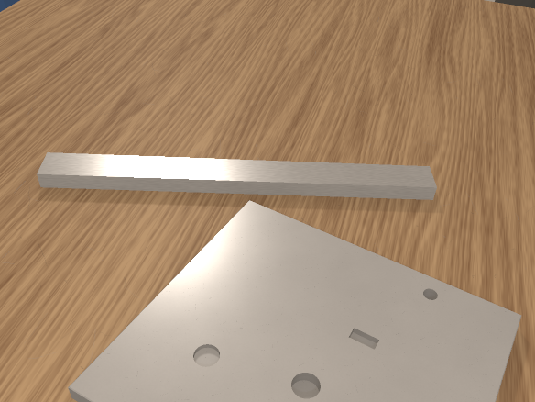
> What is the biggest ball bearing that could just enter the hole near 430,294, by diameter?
0.9 cm
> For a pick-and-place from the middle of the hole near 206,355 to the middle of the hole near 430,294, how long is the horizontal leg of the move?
13.8 cm
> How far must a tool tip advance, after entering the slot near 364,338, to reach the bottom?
0.4 cm
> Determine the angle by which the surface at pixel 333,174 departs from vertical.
90°
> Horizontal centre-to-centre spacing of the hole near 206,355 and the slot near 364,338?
8.6 cm
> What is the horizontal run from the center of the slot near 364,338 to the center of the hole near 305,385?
4.5 cm
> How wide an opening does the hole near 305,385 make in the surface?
1.5 cm
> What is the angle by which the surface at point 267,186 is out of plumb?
1°
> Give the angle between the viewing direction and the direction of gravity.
49°
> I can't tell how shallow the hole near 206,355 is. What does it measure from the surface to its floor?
0.3 cm
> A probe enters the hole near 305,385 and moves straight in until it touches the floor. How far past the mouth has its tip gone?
0.7 cm
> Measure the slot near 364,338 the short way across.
0.7 cm
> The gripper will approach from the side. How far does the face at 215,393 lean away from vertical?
90°
